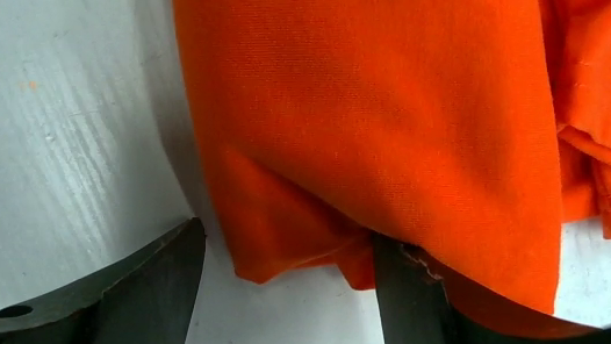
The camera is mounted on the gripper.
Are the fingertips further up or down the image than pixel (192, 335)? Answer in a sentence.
The fingertips are further up in the image.
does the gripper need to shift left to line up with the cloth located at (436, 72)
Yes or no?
No
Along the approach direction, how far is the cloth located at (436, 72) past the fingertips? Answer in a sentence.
In the gripper's forward direction, the gap from the tips to the cloth located at (436, 72) measures 14mm.
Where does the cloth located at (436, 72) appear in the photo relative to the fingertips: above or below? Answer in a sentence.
In the photo, the cloth located at (436, 72) is above the fingertips.
